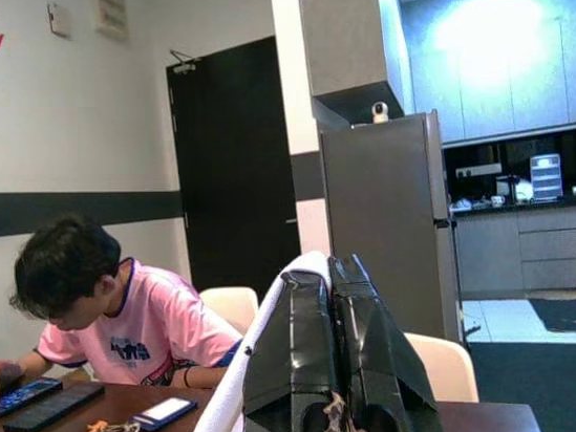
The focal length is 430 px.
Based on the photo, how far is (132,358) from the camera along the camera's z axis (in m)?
0.995

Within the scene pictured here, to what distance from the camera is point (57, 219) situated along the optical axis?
2.873ft

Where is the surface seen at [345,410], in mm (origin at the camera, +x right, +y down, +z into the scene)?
(10, 34, 73)

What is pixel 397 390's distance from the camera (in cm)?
7.2

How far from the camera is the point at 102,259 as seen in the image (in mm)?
878

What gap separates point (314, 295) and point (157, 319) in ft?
3.149

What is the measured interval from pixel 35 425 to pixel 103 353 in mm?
359

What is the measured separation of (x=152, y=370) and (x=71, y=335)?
0.836 feet

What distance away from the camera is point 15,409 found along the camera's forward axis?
77.1 centimetres

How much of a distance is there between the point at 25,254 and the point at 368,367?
922mm

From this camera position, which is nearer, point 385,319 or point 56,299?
point 385,319

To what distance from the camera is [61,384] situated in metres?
0.871

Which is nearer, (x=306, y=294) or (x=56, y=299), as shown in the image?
(x=306, y=294)

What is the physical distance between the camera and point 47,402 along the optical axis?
78.2cm

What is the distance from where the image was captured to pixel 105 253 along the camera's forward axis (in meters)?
0.886

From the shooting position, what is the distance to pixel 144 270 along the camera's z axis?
3.285 ft

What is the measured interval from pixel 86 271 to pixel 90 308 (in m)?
0.096

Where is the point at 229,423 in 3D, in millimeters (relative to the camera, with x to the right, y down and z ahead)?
(-12, 43, 86)

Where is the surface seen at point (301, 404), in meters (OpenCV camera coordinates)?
(0.002, 0.031, 0.069)
